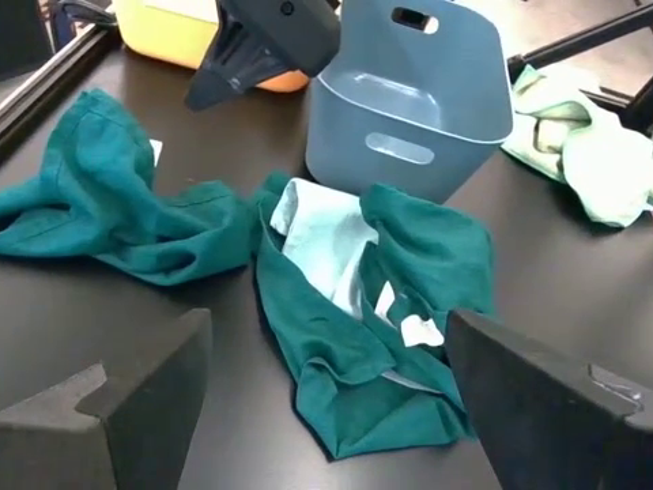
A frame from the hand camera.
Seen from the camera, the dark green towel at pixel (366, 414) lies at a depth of 0.314 meters.
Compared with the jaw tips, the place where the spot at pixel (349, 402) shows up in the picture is lower.
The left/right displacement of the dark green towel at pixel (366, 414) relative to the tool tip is 0.044 meters right.
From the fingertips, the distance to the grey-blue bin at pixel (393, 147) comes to 0.303 meters.
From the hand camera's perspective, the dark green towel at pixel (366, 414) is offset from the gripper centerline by 0.163 meters down.
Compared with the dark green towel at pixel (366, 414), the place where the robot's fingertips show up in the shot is higher.
